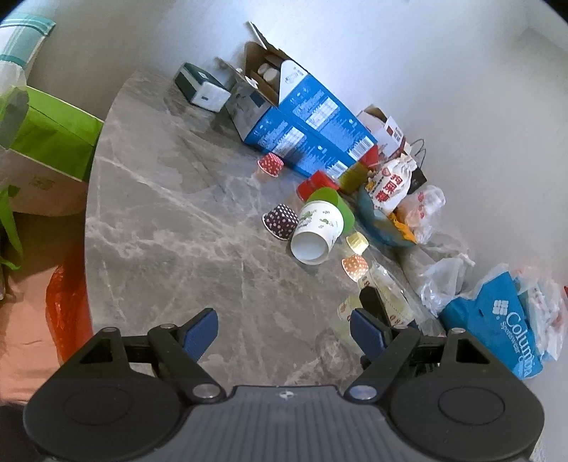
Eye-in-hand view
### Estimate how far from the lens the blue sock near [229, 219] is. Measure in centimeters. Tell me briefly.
I can't answer that: there isn't a blue sock in the photo.

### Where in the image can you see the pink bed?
I can't spot any pink bed.

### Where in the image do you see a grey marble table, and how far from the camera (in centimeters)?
[170, 220], 24.7 centimetres

